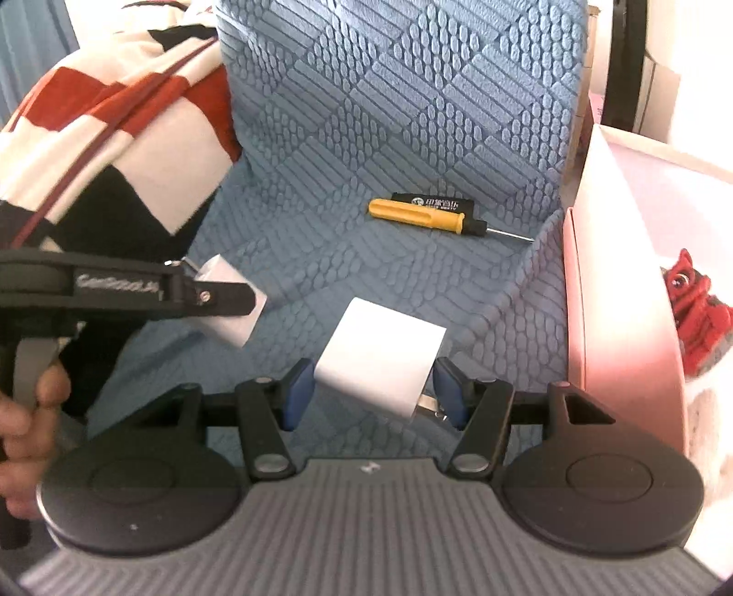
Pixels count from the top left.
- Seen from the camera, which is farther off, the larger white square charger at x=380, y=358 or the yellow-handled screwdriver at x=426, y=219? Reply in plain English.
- Of the larger white square charger at x=380, y=358 and the yellow-handled screwdriver at x=426, y=219, the camera is farther from the yellow-handled screwdriver.
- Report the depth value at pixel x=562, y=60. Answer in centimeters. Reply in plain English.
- Looking through the camera, pixel x=562, y=60 is about 19.7 cm away.
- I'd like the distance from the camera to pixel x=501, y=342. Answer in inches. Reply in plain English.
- The distance between the lens and pixel x=501, y=342 is 9.9 in.
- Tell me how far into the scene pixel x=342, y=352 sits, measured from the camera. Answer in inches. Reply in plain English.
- The camera sees pixel x=342, y=352 at a depth of 5.2 in.
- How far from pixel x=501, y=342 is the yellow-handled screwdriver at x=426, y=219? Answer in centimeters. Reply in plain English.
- Measured in 3D, the distance from the yellow-handled screwdriver at x=426, y=219 to pixel x=501, y=342 is 13.9 cm.
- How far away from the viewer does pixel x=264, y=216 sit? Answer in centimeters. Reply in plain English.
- The distance between the lens and pixel x=264, y=216 is 37.2 cm.
